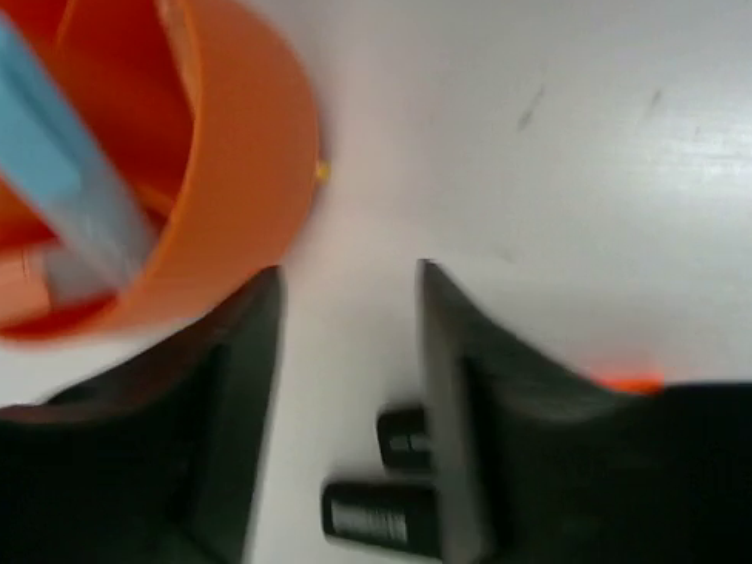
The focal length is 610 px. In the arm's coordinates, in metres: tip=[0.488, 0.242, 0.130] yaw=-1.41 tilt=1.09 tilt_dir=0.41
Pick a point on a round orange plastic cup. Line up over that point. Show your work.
Round orange plastic cup: at (194, 100)
Going straight down, the gripper lands at: (467, 282)
Error right in the picture ~ -0.050 m
Error up in the picture ~ 0.053 m
Picture right, in the arm's axes = (cos(yaw), sin(yaw)) = (cos(-1.41), sin(-1.41)) = (0.160, -0.987)
Picture up, in the arm's axes = (-sin(yaw), cos(yaw)) = (0.987, 0.160)
Move = error right * picture right + error up * picture up = -0.050 * (0.160, -0.987) + 0.053 * (0.987, 0.160) = (0.044, 0.058) m
Target = tip + move = (0.488, 0.242) + (0.044, 0.058) = (0.532, 0.300) m
Distance to move = sqrt(0.044**2 + 0.058**2) = 0.073 m
Lined up already (within 0.02 m)? 0.073 >= 0.02, so no
